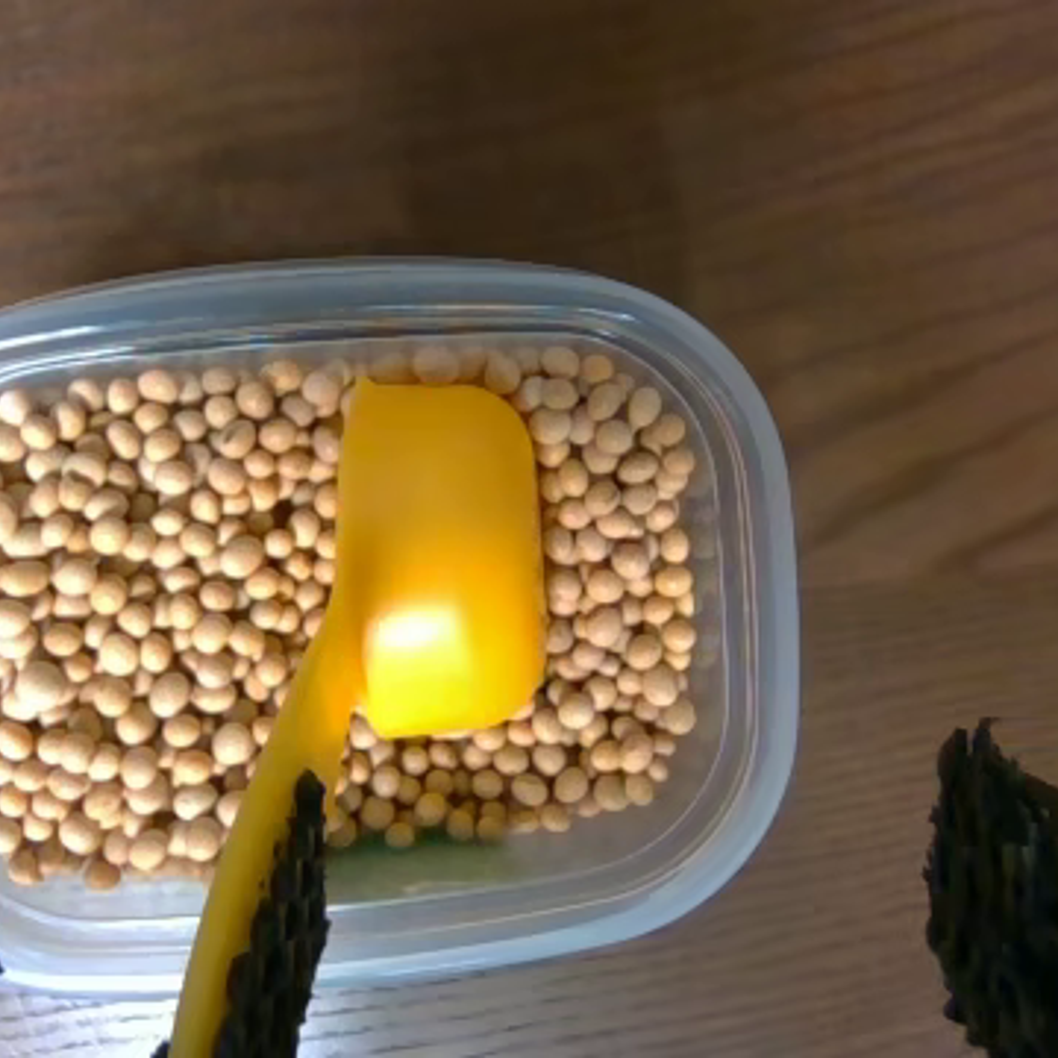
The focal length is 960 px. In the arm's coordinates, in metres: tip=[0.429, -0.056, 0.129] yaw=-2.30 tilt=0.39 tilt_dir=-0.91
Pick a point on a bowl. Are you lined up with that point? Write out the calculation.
Bowl: pixel (448, 909)
Where the gripper would land: (402, 719)
Error right in the image ~ 0.009 m
Error up in the image ~ -0.036 m
Image right, in the arm's axes = (cos(yaw), sin(yaw)) = (cos(-2.30), sin(-2.30)) = (-0.666, -0.746)
Image up, in the arm's axes = (-sin(yaw), cos(yaw)) = (0.746, -0.666)
Move = error right * image right + error up * image up = 0.009 * (-0.666, -0.746) + (-0.036) * (0.746, -0.666) = (-0.033, 0.017) m
New position = tip + move = (0.429, -0.056) + (-0.033, 0.017) = (0.396, -0.039) m
Distance to move = sqrt((-0.033)**2 + 0.017**2) = 0.037 m
Lined up (within 0.02 m)? 0.037 >= 0.02, so no
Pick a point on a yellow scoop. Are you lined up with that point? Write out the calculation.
Yellow scoop: pixel (427, 645)
Where the gripper would land: (402, 719)
Error right in the image ~ 0.004 m
Error up in the image ~ 0.013 m
Image right, in the arm's axes = (cos(yaw), sin(yaw)) = (cos(-2.30), sin(-2.30)) = (-0.666, -0.746)
Image up, in the arm's axes = (-sin(yaw), cos(yaw)) = (0.746, -0.666)
Move = error right * image right + error up * image up = 0.004 * (-0.666, -0.746) + 0.013 * (0.746, -0.666) = (0.007, -0.012) m
New position = tip + move = (0.429, -0.056) + (0.007, -0.012) = (0.436, -0.068) m
Distance to move = sqrt(0.007**2 + (-0.012)**2) = 0.014 m
Lined up (within 0.02 m)? 0.014 < 0.02, so yes
